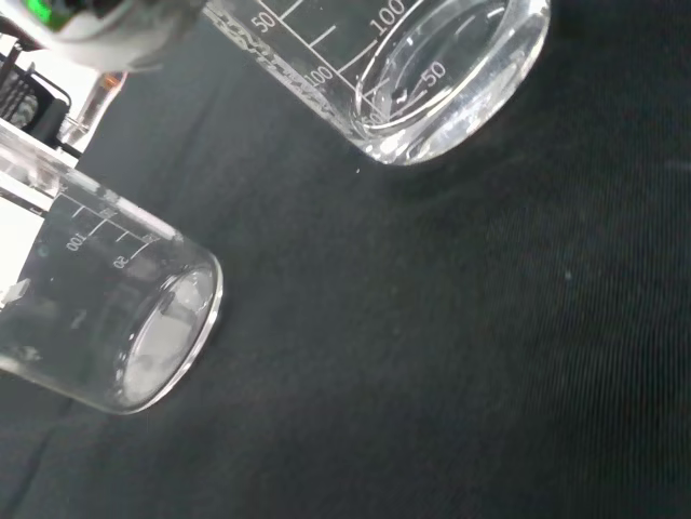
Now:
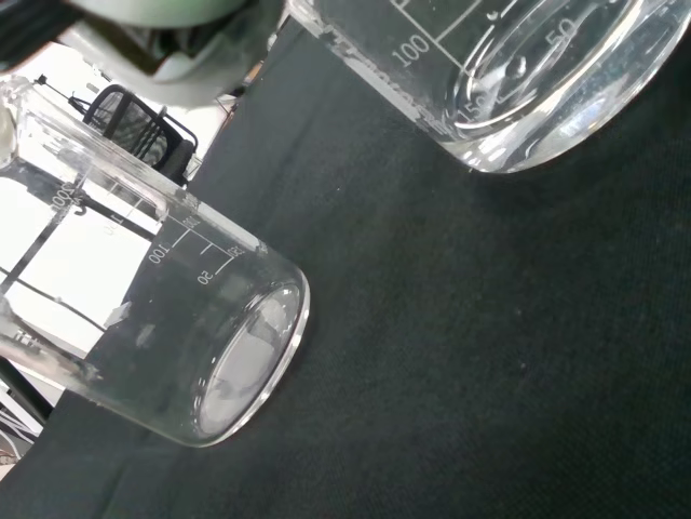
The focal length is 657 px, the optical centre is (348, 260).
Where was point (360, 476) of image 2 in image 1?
[276, 424]
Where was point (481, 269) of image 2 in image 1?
[367, 258]
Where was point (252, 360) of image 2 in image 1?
[174, 336]
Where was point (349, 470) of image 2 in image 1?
[266, 421]
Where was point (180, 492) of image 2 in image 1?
[111, 453]
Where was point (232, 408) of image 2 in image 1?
[155, 378]
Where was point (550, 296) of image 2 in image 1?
[417, 280]
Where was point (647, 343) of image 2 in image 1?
[480, 315]
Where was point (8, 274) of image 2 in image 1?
out of view
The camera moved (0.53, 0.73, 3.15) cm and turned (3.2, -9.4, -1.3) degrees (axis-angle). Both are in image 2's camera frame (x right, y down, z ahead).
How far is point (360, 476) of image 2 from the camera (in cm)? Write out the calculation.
Same point in image 1: (276, 424)
Lens distortion: small
With the camera's turn undone = (276, 424) rotated by (-3.2, 9.4, 1.3) degrees = (380, 462)
Shift in x = 380 - 360 = 20 px
Pixels from centre = 380 - 348 = 32 px
Depth = (focal length * move right - pixels from centre * move ahead) / shift = (657 * 0.53 - 32 * 3.15) / 20 = (348.21 - 100.8) / 20 = 247.41 / 20 = 12.4 cm
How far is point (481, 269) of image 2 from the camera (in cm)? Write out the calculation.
Same point in image 1: (367, 258)
Lens distortion: small
With the camera's turn undone = (367, 258) rotated by (-3.2, 9.4, 1.3) degrees = (476, 297)
Shift in y = 297 - 269 = 28 px
Pixels from centre = 297 - 260 = 37 px
Depth = (focal length * move down - pixels from centre * move ahead) / shift = (657 * 0.73 - 37 * 3.15) / 28 = (479.61 - 116.55) / 28 = 363.06 / 28 = 13.0 cm
